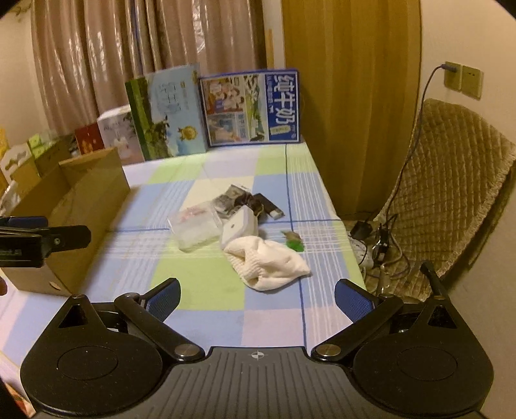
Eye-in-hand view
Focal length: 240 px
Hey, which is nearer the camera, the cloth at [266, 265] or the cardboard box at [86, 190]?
the cloth
